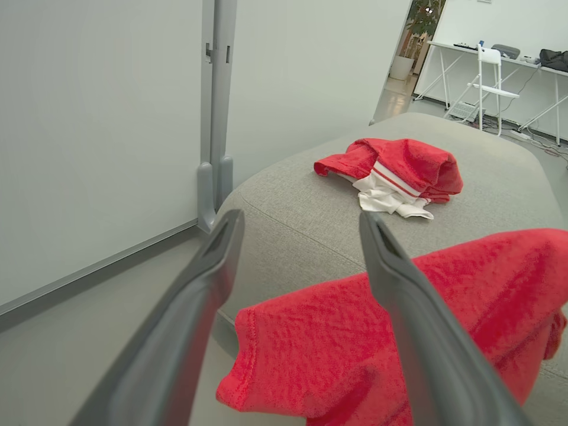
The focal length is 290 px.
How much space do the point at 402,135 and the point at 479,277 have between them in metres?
0.68

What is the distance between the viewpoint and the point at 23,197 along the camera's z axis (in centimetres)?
44.3

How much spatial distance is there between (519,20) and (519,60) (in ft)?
1.32

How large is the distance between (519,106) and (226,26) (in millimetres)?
3903

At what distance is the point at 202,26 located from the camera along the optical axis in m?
0.54

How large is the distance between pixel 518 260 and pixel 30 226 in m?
0.62

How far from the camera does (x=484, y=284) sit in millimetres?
130

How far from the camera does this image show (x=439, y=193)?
42.4cm

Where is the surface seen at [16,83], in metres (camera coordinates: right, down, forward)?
(-0.357, -0.172, 0.372)

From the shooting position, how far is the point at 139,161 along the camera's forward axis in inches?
22.40

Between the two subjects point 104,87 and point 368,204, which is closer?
point 368,204

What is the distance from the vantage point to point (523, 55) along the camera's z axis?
9.535 feet

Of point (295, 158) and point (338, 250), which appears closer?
point (338, 250)

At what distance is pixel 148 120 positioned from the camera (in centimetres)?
54.6

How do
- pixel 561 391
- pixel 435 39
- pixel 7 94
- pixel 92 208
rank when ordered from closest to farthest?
pixel 561 391 → pixel 7 94 → pixel 92 208 → pixel 435 39

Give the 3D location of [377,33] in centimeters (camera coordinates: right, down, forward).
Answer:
(36.0, -68.8, 105.8)

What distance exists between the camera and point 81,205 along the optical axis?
52.1 cm

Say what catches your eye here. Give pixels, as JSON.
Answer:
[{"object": "white chair", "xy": [488, 77]}, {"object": "cloth", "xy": [328, 349]}]
